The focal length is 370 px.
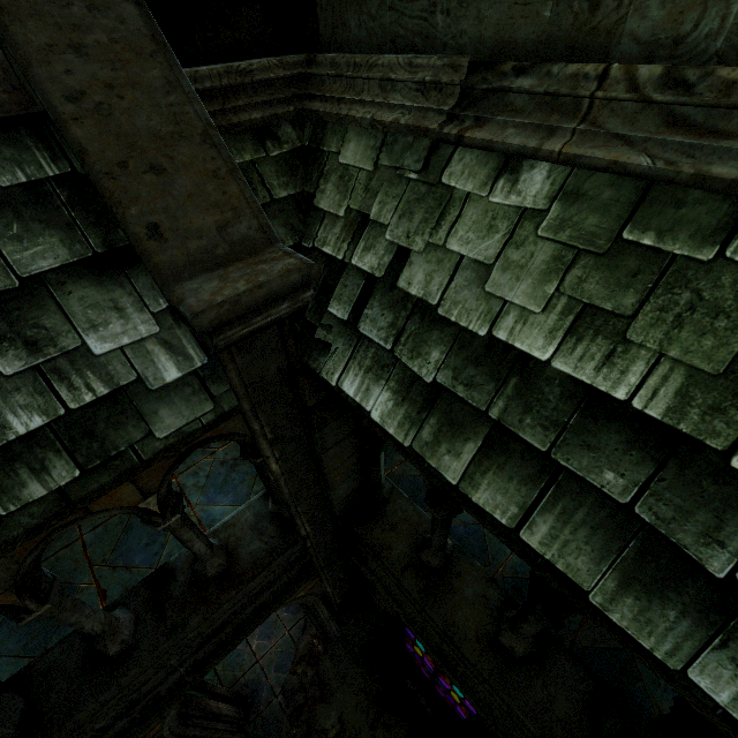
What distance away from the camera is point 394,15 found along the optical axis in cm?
244

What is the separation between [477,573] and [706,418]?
3107mm

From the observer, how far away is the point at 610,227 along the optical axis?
1.64 metres

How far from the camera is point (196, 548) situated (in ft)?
11.9

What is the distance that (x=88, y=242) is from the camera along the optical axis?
2246 mm

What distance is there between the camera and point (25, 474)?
2.03 metres

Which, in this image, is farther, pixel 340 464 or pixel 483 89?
pixel 340 464

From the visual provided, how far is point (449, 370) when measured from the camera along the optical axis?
205cm

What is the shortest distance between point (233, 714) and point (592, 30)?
10285mm

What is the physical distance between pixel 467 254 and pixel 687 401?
1199mm

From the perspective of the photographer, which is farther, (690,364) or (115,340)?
(115,340)

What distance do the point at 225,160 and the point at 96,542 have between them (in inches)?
225

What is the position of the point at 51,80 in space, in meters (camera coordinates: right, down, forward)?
(-1.49, -1.36, 1.73)

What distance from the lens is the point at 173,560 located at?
4.07 metres

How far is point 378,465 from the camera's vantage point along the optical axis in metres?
3.94

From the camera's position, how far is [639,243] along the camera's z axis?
1.57 metres

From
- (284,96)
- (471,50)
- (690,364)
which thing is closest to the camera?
(690,364)

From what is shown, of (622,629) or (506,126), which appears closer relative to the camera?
(622,629)

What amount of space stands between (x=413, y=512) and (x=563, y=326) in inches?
127

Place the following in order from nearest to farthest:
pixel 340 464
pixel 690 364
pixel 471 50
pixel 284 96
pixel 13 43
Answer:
pixel 690 364, pixel 13 43, pixel 471 50, pixel 284 96, pixel 340 464

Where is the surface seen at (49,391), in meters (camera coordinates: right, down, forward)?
(-1.82, 0.13, 2.10)

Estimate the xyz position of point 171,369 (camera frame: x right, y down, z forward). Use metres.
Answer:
(-1.28, 0.00, 2.39)

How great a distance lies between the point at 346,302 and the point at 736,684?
2.47 m
